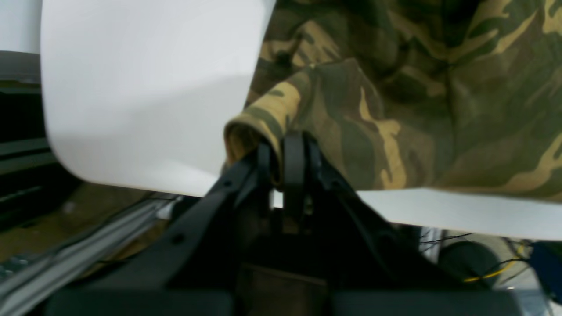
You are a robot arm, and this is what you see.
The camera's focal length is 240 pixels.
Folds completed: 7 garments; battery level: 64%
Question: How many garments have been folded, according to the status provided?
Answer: 7 garments

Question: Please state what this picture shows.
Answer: The picture shows a piece of camouflage-patterned fabric lying on a white surface, with a dark gripper at the lower edge of the view.

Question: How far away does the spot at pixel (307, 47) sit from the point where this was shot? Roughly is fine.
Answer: About 0.17 metres.

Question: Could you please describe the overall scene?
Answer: A crumpled camouflage cloth in green, brown and tan lies across a white tabletop and extends beyond the top and right of the frame. A dark, blurred gripper reaches in from the bottom towards a fold of the cloth. Beyond the edges of the table, the surroundings are dark, and some cables are visible.

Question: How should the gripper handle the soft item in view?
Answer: It should pinch a raised fold of the camouflage fabric gently and lift it slowly so that it does not slip or snag.

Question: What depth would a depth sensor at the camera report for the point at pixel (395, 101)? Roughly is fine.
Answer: About 0.18 metres.

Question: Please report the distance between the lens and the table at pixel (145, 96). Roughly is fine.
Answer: About 0.21 metres.

